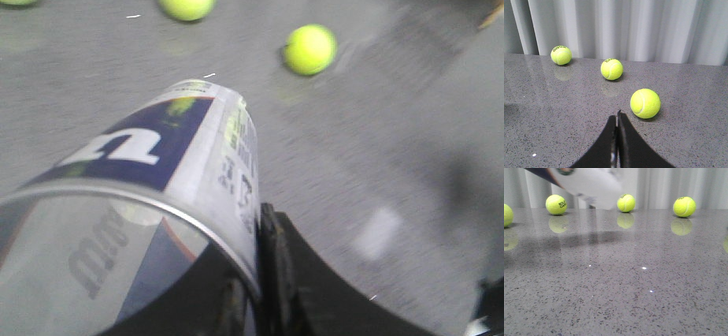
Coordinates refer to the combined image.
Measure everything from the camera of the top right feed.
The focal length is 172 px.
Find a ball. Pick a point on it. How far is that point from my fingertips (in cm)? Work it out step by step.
Where the fingertips would meet: at (619, 127), depth ≈ 11.7 cm
Ball: at (645, 103), depth ≈ 36.5 cm
Ahead = object depth - fingertip depth = 36.5 - 11.7 = 24.8 cm
Right of the fingertips ≈ 6.1 cm
Down from the fingertips ≈ 1.9 cm
Distance = √(ahead² + right² + down²) = √(24.8² + 6.1² + 1.9²) = 25.6 cm
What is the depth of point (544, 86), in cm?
50.1
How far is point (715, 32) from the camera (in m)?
0.613
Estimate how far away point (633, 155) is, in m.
0.069
